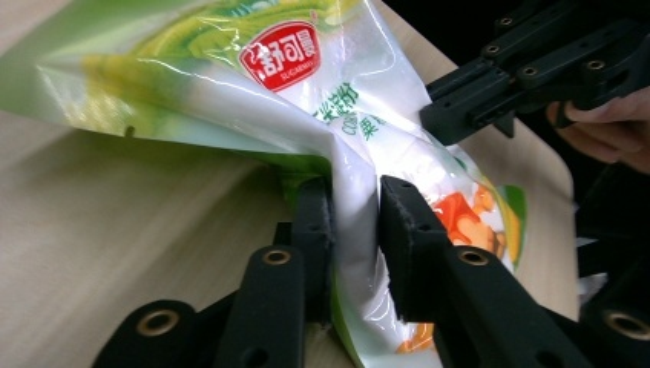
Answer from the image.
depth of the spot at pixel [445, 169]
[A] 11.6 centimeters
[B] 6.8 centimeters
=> A
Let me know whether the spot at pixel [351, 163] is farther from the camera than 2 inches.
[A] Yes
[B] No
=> A
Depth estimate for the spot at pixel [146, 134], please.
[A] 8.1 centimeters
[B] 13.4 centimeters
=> A
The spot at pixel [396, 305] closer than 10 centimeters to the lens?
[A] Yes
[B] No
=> A
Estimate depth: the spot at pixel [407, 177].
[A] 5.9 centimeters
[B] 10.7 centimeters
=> B
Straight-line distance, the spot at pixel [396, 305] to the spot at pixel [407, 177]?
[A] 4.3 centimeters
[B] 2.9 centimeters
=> A
